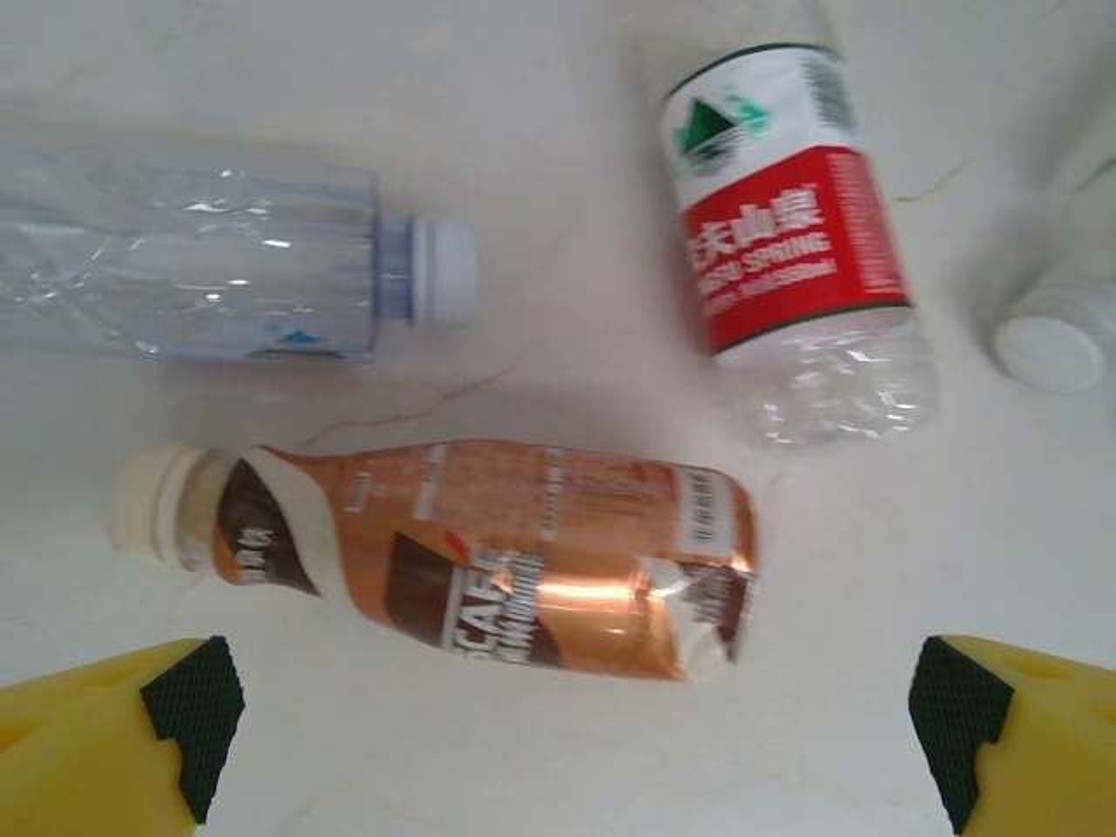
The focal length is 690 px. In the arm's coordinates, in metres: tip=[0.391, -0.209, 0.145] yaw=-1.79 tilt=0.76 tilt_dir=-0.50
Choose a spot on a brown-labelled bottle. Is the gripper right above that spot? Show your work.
Brown-labelled bottle: at (473, 565)
Going straight down, the gripper lands at: (489, 647)
Error right in the image ≈ -0.005 m
Error up in the image ≈ 0.019 m
Image right, in the arm's axes = (cos(yaw), sin(yaw)) = (cos(-1.79), sin(-1.79)) = (-0.217, -0.976)
Image up, in the arm's axes = (-sin(yaw), cos(yaw)) = (0.976, -0.217)
Move = error right × image right + error up × image up = -0.005 × (-0.217, -0.976) + 0.019 × (0.976, -0.217) = (0.020, 0.001) m
Target = tip + move = (0.391, -0.209) + (0.020, 0.001) = (0.411, -0.208) m
Distance to move = √(0.020² + 0.001²) = 0.02002 m
Lined up (within 0.02 m)? 0.02002 ≥ 0.02, so no
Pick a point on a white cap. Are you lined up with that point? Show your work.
White cap: at (1055, 340)
Going straight down, the gripper lands at: (489, 647)
Error right in the image ≈ 0.208 m
Error up in the image ≈ 0.102 m
Image right, in the arm's axes = (cos(yaw), sin(yaw)) = (cos(-1.79), sin(-1.79)) = (-0.217, -0.976)
Image up, in the arm's axes = (-sin(yaw), cos(yaw)) = (0.976, -0.217)
Move = error right × image right + error up × image up = 0.208 × (-0.217, -0.976) + 0.102 × (0.976, -0.217) = (0.054, -0.225) m
Target = tip + move = (0.391, -0.209) + (0.054, -0.225) = (0.445, -0.434) m
Distance to move = √(0.054² + (-0.225)²) = 0.231 m
Lined up (within 0.02 m)? 0.231 ≥ 0.02, so no
